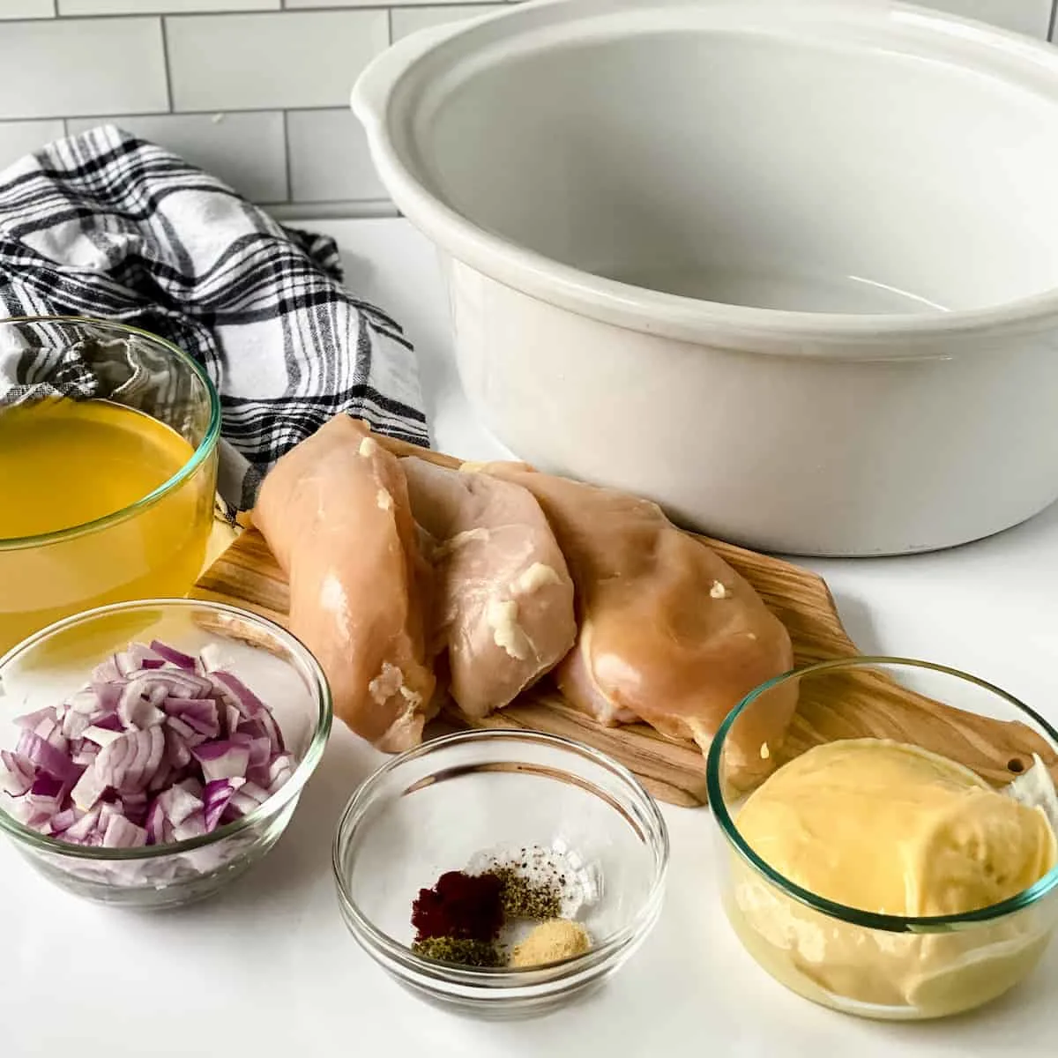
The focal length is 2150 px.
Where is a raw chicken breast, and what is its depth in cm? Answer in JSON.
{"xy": [355, 577], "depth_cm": 89.7}
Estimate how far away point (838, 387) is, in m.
0.921
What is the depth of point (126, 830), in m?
0.805
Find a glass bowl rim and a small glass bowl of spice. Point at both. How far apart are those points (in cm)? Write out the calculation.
Glass bowl rim: at (499, 972), depth ≈ 77.6 cm
Small glass bowl of spice: at (502, 869), depth ≈ 85.2 cm
Gap in the image plane ≈ 2.5 cm
Depth gap = 85.2 − 77.6 = 7.6 cm
Distance = √(gap in the image plane² + depth gap²) = √(2.5² + 7.6²) = 8.0 cm
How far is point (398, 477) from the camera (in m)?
0.944
